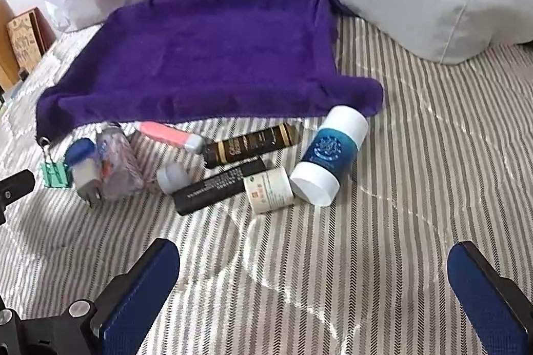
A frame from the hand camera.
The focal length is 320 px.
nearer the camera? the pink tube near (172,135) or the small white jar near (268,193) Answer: small white jar
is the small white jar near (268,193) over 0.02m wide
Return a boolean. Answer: True
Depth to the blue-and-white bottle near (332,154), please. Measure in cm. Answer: 22.5
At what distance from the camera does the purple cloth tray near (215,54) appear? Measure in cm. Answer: 34.5
